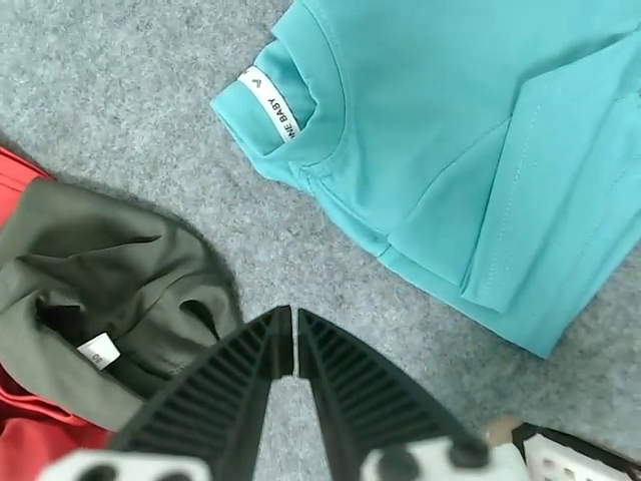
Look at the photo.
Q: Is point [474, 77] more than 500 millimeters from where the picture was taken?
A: no
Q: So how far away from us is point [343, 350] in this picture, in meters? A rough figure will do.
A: Roughly 0.11 meters from the viewpoint.
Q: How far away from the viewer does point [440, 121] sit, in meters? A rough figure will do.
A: Approximately 0.23 meters.
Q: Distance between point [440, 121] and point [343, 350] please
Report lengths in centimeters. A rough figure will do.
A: About 16 centimeters, straight-line.
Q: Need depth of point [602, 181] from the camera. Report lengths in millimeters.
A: I'd estimate 221 millimeters.
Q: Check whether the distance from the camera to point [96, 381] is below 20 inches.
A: yes
